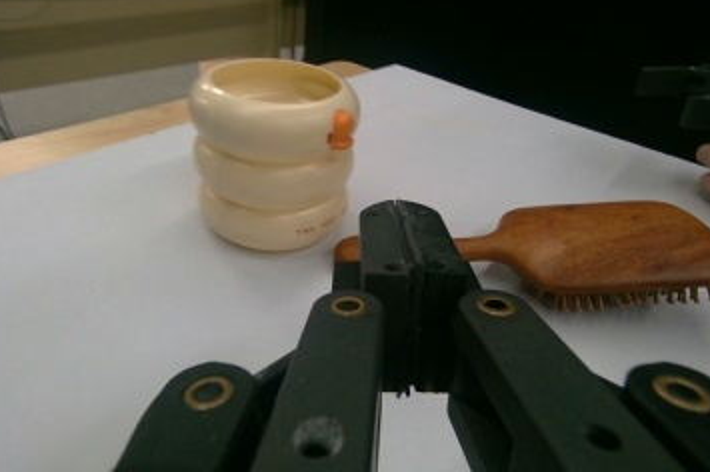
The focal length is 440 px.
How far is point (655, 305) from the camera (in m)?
0.286
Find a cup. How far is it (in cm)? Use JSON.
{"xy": [271, 151], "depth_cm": 23.7}
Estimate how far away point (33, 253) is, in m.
0.264
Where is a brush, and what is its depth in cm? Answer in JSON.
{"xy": [617, 241], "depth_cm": 25.9}
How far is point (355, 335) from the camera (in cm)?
6.7
